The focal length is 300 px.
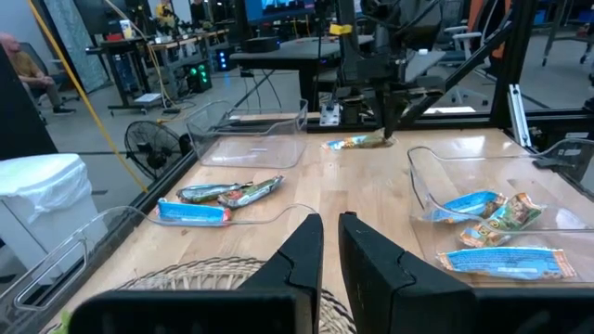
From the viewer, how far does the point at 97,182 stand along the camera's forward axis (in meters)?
2.454

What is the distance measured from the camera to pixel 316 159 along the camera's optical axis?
0.674 m

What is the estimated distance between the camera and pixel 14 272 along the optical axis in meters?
1.613

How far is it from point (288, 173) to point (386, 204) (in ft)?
0.704

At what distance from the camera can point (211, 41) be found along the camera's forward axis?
15.930ft

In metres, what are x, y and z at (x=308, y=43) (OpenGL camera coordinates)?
(0.042, 0.586, -1.385)

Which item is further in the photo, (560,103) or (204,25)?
(204,25)

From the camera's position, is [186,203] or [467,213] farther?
[186,203]

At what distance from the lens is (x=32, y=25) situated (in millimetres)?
3610

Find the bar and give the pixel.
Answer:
(357, 142)

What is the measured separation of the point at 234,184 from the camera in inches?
22.08

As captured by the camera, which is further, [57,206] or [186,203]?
[57,206]

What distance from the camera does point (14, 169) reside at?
4.391 feet

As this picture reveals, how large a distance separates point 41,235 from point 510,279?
69.57 inches

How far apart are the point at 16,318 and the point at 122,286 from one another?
0.338 feet

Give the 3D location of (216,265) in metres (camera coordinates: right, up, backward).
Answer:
(-0.113, -0.131, -0.409)

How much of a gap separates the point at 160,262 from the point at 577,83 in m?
4.647

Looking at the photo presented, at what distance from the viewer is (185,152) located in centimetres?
80.3
